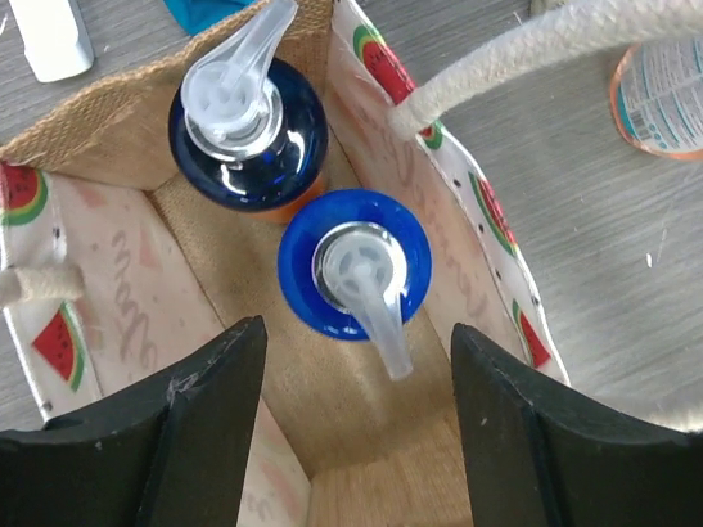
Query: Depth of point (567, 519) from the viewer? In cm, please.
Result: 6.5 centimeters
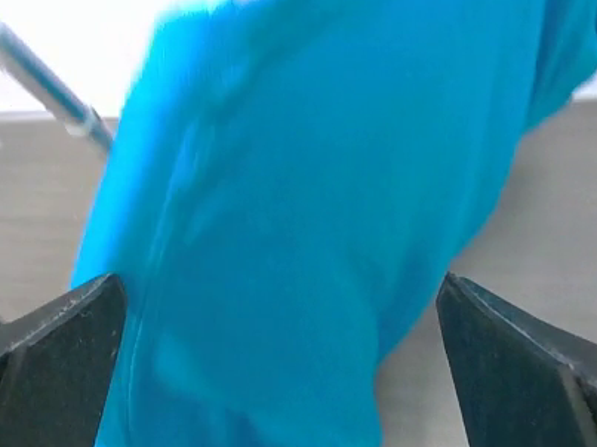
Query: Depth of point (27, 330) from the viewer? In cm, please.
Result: 10.3 centimeters
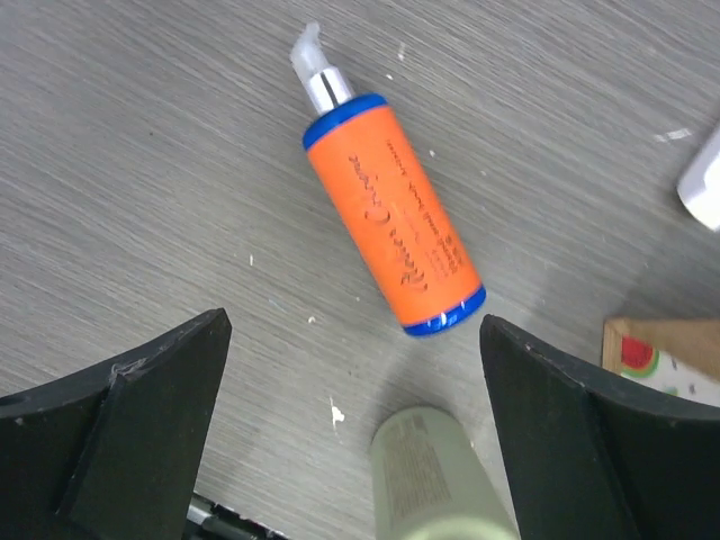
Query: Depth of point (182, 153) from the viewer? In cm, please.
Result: 28.7 centimeters
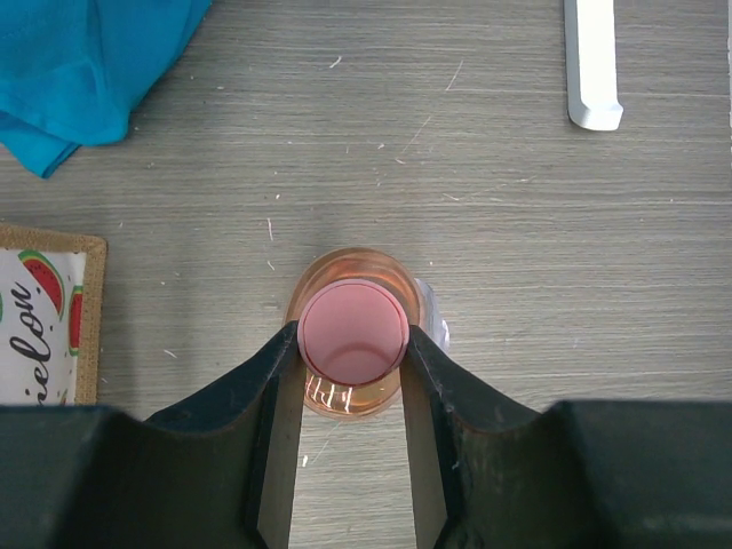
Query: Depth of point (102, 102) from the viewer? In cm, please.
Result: 25.2 centimeters
